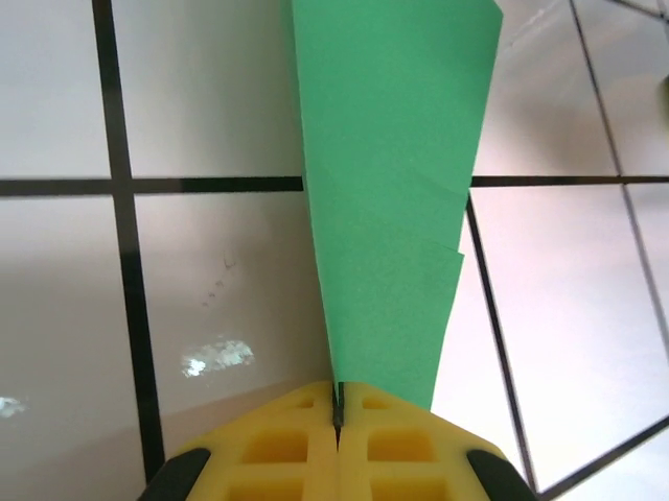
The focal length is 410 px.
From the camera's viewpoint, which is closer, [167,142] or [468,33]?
[167,142]

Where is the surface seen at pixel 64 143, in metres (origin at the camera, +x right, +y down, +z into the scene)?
(-0.054, -0.022, 0.083)

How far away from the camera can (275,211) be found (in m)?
0.101

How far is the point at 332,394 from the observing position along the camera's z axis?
8.3 cm

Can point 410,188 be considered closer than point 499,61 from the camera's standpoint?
Yes

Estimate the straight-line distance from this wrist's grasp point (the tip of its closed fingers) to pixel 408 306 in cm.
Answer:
3.2

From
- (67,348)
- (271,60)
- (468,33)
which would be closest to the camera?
(67,348)

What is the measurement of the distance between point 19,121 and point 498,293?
0.431ft

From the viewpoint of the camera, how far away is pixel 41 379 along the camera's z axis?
73 mm

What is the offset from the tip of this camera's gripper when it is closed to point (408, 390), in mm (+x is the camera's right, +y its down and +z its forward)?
(18, 2, 14)

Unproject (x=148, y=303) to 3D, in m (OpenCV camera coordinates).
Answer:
(-0.038, 0.010, 0.084)

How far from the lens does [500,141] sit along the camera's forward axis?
148mm

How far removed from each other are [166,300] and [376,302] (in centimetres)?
5.0

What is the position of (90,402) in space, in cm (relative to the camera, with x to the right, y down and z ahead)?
(-4.5, 2.8, 7.6)

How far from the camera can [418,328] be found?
0.112 m

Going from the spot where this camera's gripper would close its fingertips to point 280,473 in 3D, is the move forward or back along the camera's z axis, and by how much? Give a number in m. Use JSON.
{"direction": "back", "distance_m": 0.035}

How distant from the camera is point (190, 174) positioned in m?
0.093

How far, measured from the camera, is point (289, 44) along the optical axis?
112mm

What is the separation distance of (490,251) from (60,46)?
126mm

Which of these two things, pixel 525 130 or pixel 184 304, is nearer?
pixel 184 304

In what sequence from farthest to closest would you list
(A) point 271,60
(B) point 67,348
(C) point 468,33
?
1. (C) point 468,33
2. (A) point 271,60
3. (B) point 67,348

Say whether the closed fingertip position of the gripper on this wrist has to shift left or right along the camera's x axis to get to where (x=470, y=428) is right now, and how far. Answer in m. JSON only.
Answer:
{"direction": "right", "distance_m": 0.038}

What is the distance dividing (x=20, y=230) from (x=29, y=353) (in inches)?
0.90

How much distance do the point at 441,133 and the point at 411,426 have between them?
3.64 inches

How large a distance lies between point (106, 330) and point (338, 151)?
6.8 cm

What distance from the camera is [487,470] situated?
0.192ft

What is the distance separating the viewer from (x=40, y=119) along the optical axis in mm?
82
